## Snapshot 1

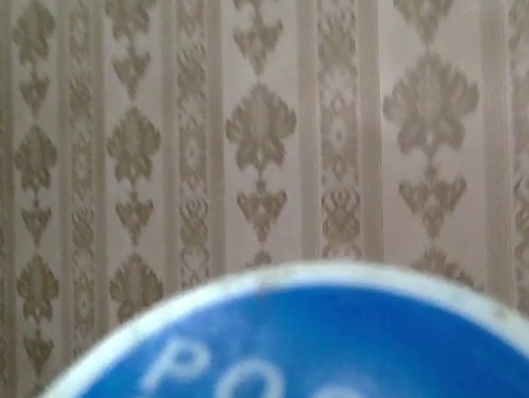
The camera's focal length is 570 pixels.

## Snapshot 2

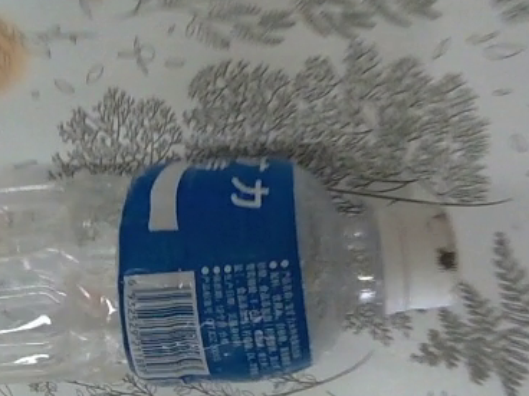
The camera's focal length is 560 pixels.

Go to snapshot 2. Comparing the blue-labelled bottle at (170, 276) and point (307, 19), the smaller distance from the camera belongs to the blue-labelled bottle at (170, 276).
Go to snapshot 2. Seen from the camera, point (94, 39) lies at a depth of 197 millimetres.
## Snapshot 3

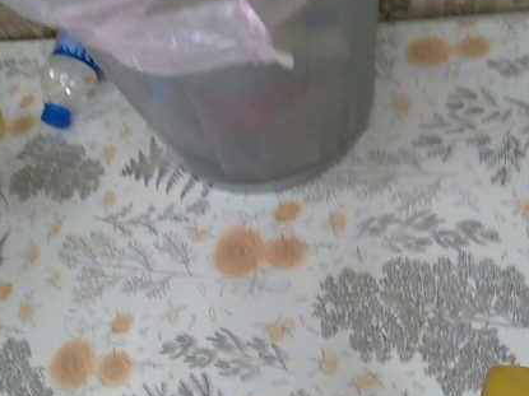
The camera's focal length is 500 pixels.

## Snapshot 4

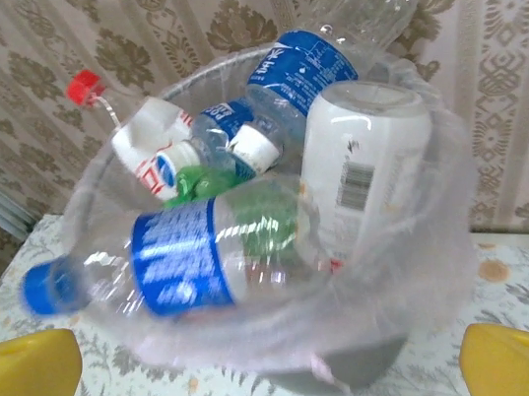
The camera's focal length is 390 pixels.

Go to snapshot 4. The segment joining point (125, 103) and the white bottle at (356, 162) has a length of 207 millimetres.
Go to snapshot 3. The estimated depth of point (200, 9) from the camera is 254 millimetres.
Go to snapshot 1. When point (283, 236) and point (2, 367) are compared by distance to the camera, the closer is point (283, 236).
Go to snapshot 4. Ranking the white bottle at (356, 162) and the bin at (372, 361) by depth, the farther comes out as the bin.
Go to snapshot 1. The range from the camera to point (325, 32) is 441 millimetres.
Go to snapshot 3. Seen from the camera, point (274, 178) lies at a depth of 437 millimetres.
